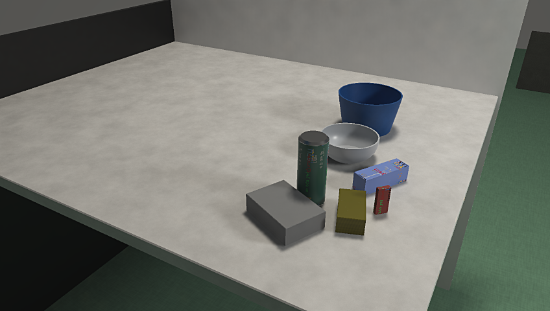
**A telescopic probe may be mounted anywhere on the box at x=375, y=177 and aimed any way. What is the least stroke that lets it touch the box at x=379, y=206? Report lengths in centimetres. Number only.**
5.1

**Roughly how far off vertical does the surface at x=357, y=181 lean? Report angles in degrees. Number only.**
0

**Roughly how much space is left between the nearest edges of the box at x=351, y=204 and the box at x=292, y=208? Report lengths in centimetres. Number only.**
1.8

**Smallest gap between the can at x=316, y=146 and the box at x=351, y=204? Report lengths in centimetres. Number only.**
2.4

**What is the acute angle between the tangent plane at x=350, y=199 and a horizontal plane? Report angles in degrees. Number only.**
0

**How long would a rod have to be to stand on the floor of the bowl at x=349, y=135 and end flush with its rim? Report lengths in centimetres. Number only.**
4.6

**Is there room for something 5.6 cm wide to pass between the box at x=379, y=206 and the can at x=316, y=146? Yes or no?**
Yes

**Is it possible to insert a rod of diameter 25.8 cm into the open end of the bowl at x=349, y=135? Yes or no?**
No

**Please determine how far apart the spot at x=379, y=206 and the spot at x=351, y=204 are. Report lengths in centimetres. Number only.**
5.7

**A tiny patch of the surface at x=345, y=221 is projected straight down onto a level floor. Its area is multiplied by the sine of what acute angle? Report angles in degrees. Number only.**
1

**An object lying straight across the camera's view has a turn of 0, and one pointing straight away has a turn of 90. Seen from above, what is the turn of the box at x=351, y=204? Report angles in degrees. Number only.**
80

